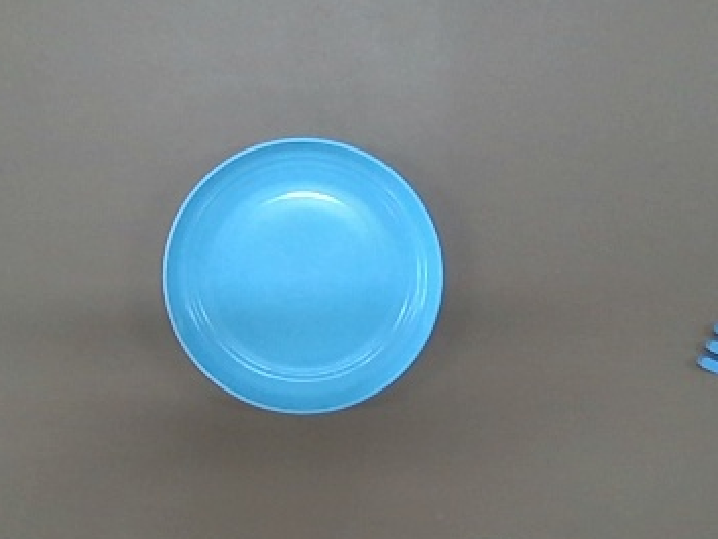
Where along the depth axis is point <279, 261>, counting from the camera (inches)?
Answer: roughly 22.5 in
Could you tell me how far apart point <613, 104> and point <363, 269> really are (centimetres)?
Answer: roughly 21.4 cm
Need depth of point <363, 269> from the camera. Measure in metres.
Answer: roughly 0.578 m
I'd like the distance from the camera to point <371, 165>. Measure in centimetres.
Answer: roughly 55.2 cm
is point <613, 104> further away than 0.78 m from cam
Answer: nope
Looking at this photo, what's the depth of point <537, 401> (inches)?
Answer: roughly 23.9 in
